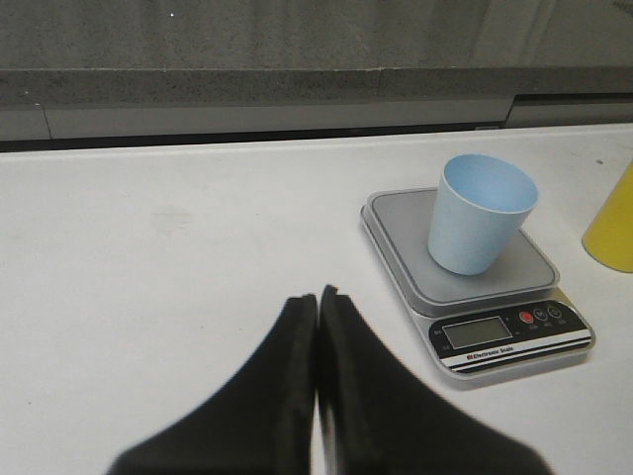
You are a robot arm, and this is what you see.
Q1. How far should the jaws open to grab the cup at (487,197)?
[A] 67 mm [B] 41 mm [C] 16 mm [D] 26 mm
A1. [A]

Q2. Can you tell how far the scale is from the camera?
[A] 1245 mm [B] 405 mm [C] 710 mm
A2. [B]

Q3. Range to the cup at (487,197)?
[A] 214 mm [B] 590 mm [C] 421 mm [D] 300 mm
A3. [C]

Q4. Longest visible extent of the cup at (487,197)?
[A] 202 mm [B] 50 mm [C] 101 mm [D] 25 mm
A4. [C]

